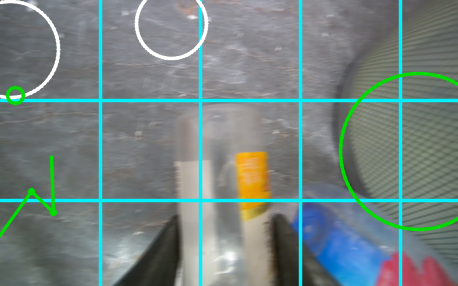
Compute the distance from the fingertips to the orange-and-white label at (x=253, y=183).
39 mm.
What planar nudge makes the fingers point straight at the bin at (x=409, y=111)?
Right 114 mm; up 56 mm.
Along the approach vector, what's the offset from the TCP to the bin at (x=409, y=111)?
35 mm.
